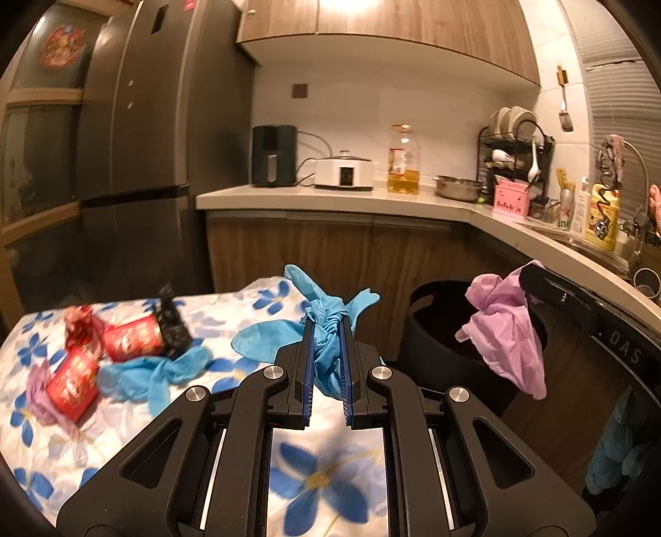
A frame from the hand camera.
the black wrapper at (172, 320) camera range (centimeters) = 27.3
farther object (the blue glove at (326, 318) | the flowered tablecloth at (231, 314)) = flowered tablecloth
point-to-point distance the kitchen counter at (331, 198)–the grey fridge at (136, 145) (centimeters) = 73.9
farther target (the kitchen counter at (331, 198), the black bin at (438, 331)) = kitchen counter
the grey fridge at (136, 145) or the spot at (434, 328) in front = spot at (434, 328)
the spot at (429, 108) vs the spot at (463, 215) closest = spot at (463, 215)
